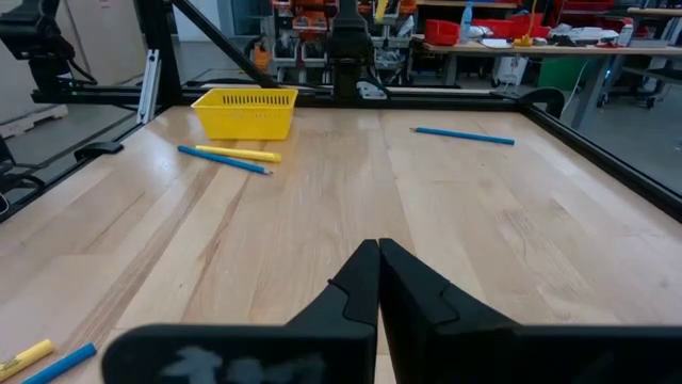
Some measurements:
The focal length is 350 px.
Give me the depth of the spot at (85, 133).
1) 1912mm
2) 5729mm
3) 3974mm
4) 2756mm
4
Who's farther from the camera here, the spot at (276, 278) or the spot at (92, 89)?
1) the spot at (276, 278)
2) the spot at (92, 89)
2
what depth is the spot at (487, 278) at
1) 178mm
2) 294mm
2
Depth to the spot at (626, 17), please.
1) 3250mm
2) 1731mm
1
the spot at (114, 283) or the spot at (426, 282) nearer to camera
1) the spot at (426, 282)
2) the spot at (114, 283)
1
